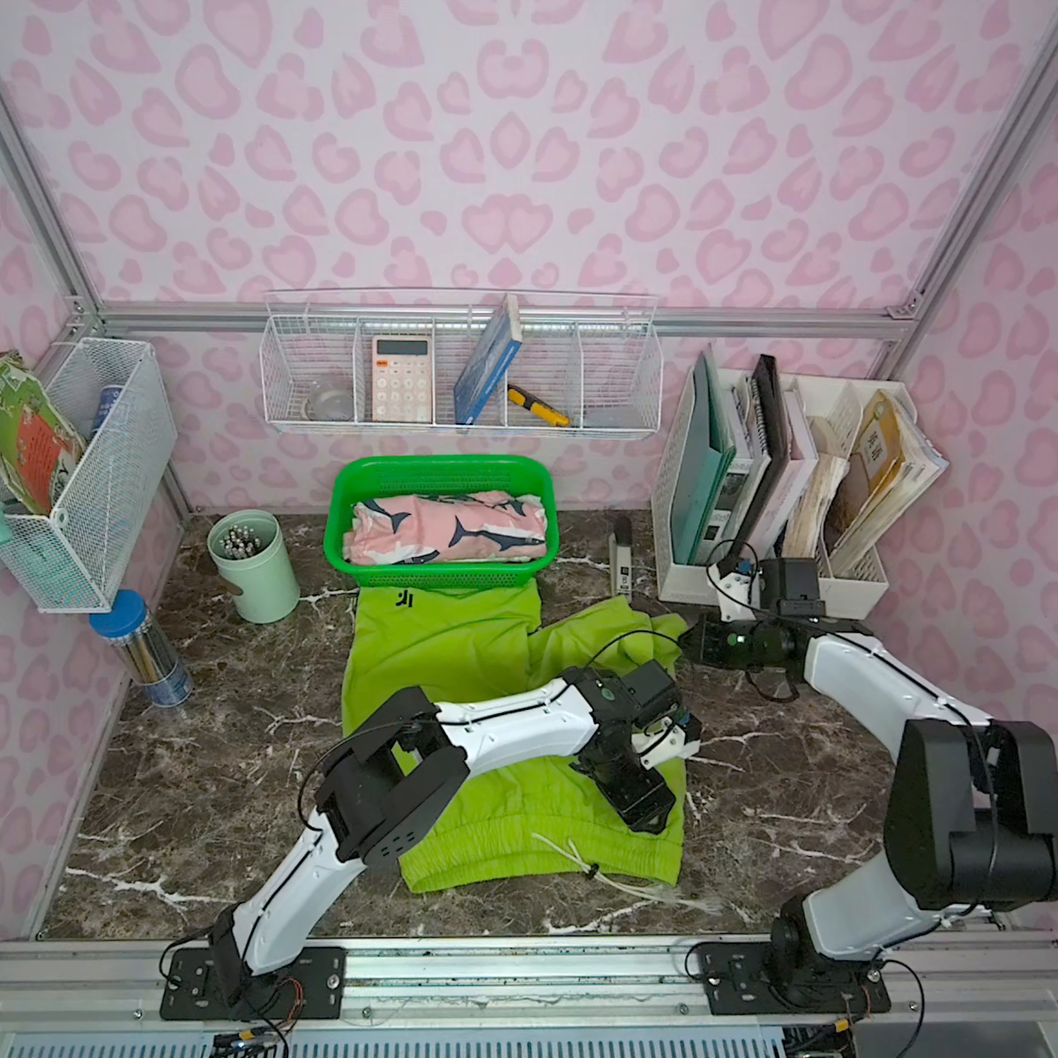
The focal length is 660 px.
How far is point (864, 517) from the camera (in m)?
1.00
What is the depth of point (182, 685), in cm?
97.2
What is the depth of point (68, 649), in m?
0.95
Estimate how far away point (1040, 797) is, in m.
0.46
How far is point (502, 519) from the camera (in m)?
1.01
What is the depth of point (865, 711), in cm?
57.6
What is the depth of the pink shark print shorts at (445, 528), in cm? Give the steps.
Actual size ≈ 10.5 cm
Edges: (444, 495), (446, 562)
Size in the image = √((446 − 444)² + (562 − 495)²) = 67 px
Depth = focal length × actual size ÷ size in the image = 660 × 10.5 ÷ 67 = 103.4 cm
